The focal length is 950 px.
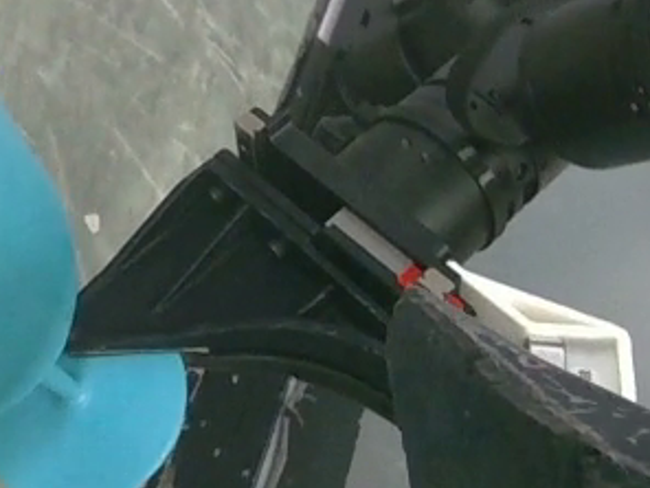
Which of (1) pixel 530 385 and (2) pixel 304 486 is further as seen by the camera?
(2) pixel 304 486

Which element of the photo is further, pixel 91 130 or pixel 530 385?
pixel 91 130

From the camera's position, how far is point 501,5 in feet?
1.245

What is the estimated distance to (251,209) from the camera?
0.311 metres

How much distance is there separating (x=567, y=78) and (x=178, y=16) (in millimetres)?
315

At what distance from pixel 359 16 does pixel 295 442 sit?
29.8 cm

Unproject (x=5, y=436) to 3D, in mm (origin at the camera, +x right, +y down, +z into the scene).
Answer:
(-105, 64, 304)

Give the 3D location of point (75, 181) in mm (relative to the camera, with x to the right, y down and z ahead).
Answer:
(-130, -32, 479)

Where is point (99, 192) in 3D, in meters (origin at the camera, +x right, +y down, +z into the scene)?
(-0.119, -0.027, 0.487)

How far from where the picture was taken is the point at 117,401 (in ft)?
1.009

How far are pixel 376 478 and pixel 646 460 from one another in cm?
48.0

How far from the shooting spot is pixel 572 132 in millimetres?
314

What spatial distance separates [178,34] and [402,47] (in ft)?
0.437

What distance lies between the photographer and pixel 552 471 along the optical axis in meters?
0.093

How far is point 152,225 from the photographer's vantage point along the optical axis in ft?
1.044

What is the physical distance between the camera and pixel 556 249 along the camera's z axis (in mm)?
752

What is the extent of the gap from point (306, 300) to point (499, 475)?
200 millimetres

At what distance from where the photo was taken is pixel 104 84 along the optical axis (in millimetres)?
509

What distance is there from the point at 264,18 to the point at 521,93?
32.3 cm

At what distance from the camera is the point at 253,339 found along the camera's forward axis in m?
0.308
